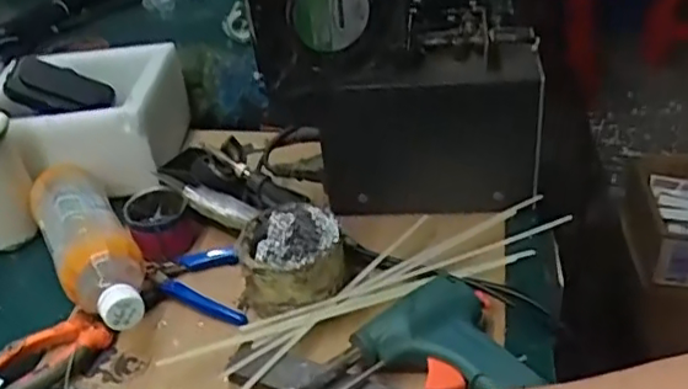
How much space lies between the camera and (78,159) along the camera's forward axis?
26.12 inches

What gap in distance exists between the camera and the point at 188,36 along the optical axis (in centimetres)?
110.2

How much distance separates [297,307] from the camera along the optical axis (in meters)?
0.531

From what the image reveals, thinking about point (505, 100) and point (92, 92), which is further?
point (92, 92)

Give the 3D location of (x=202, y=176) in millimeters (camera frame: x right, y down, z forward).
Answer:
(-128, -16, 631)

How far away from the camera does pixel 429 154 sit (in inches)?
23.24

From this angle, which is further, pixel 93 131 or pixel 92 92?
pixel 92 92

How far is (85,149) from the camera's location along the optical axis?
2.162 feet

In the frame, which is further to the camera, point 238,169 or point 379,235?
point 379,235

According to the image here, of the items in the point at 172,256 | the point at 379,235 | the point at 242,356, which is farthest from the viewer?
the point at 379,235

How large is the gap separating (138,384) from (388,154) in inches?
10.58

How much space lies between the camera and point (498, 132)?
56.7cm

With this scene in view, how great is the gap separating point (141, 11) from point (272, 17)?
704 mm

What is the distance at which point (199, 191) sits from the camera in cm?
62.2

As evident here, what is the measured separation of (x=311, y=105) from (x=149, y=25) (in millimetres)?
664

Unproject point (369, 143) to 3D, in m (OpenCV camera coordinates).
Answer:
(0.021, -0.043, 0.588)

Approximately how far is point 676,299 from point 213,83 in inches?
34.82

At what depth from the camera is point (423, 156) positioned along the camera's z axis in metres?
0.591

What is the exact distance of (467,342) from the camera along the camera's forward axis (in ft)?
1.548

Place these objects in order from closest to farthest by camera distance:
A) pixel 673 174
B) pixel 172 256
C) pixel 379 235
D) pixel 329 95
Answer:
1. pixel 329 95
2. pixel 172 256
3. pixel 379 235
4. pixel 673 174

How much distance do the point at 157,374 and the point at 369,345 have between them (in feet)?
0.523

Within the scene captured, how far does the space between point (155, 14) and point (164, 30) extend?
0.035 meters

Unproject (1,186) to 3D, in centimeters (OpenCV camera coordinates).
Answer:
(-30.9, -0.7, 63.0)
